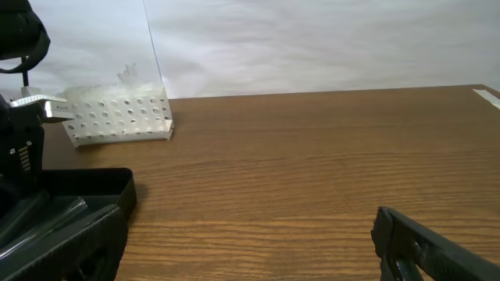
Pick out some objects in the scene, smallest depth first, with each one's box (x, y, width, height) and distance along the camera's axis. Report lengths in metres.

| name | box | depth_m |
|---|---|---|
| clear plastic tube | [0, 197, 88, 64] | 0.332 |
| white perforated rack | [62, 83, 111, 64] | 0.448 |

